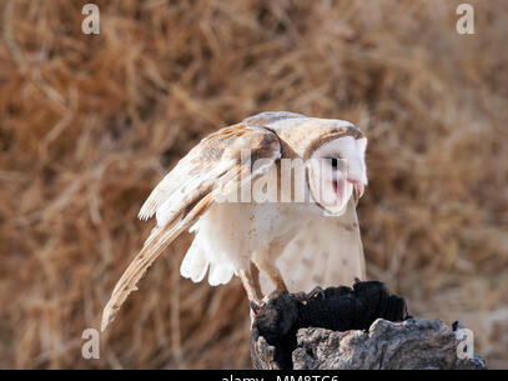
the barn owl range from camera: 1104 mm.
